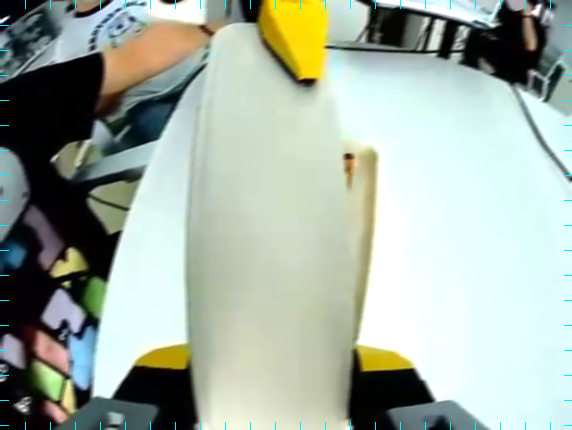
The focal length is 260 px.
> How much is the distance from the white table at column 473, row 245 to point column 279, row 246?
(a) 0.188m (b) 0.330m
(a) 0.188m
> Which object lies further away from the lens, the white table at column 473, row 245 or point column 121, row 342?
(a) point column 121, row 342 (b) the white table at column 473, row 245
(b) the white table at column 473, row 245
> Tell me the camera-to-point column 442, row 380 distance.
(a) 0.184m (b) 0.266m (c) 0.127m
(c) 0.127m
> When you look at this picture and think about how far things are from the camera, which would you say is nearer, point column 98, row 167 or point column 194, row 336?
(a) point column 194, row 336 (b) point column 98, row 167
(a) point column 194, row 336
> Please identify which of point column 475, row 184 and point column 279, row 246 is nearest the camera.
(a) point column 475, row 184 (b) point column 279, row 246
(b) point column 279, row 246
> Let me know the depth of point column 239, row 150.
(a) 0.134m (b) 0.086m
(b) 0.086m
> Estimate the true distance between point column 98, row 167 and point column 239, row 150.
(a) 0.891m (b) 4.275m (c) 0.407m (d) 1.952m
(c) 0.407m
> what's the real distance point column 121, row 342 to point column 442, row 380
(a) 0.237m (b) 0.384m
(a) 0.237m
